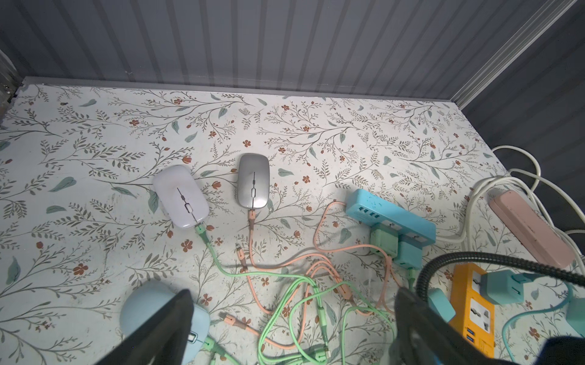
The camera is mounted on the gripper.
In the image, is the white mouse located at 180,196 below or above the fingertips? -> In the image, the white mouse located at 180,196 is above the fingertips.
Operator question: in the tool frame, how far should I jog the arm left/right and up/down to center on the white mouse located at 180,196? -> You'd move 174 millimeters to the left and 75 millimeters down.
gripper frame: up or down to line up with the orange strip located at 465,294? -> It's down.
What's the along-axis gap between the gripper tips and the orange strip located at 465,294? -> The orange strip located at 465,294: 161 millimeters.
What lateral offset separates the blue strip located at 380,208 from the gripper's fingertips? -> Just about 152 millimeters to the right.
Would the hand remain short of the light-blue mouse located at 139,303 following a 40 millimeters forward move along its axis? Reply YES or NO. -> YES
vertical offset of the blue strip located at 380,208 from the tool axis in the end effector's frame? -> The TCP, moving up or down in the end effector's frame to center on the blue strip located at 380,208, needs to go 111 millimeters down.
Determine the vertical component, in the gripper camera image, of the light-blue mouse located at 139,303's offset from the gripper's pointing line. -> Target offset 147 millimeters down.
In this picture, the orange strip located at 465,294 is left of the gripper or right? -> Confirmed: right.
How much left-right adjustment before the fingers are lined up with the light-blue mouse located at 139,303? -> About 185 millimeters to the left, I think.
